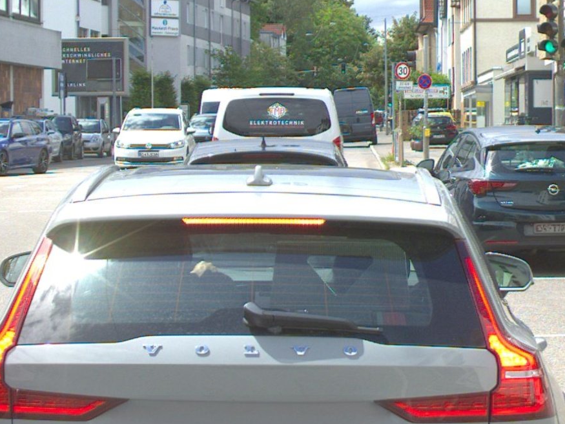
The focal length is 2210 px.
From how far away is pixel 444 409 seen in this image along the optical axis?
563 cm

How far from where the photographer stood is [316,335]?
7.35 metres

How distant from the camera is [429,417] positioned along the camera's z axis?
222 inches

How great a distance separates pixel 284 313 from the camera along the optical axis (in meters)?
7.45

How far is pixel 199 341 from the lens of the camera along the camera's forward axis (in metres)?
6.21
